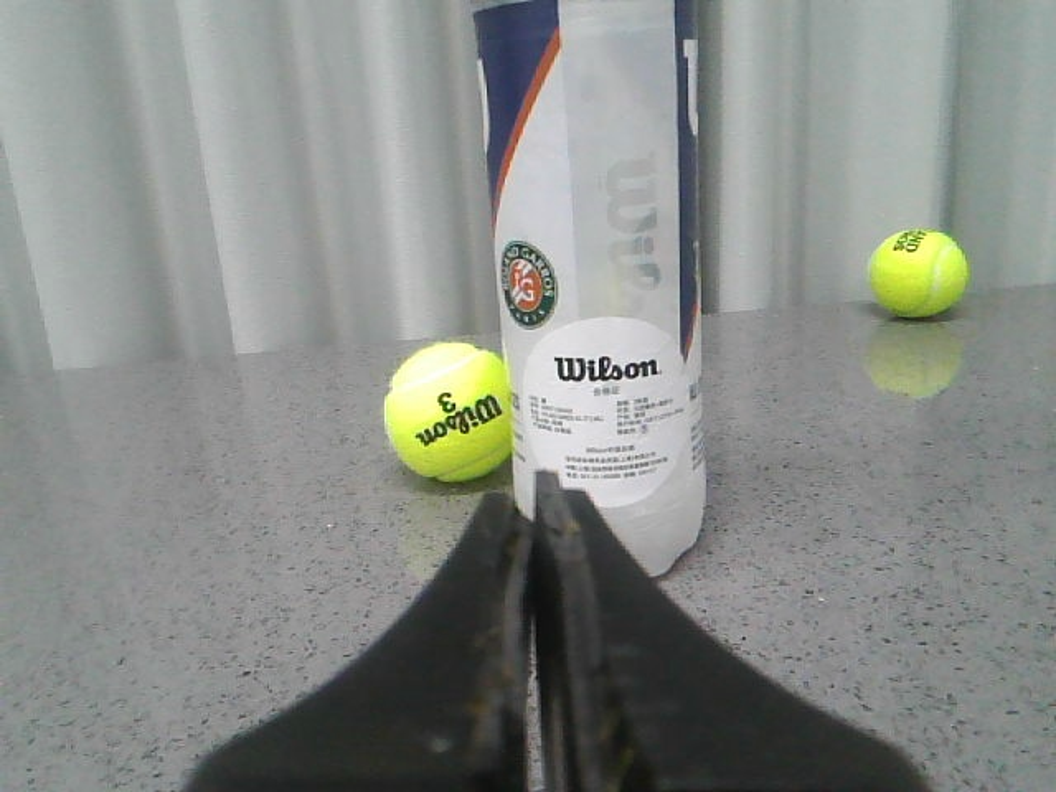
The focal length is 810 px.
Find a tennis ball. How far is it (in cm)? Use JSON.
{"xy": [449, 421], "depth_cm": 36.5}
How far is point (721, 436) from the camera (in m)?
0.423
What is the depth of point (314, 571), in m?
0.328
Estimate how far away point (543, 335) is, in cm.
27.4
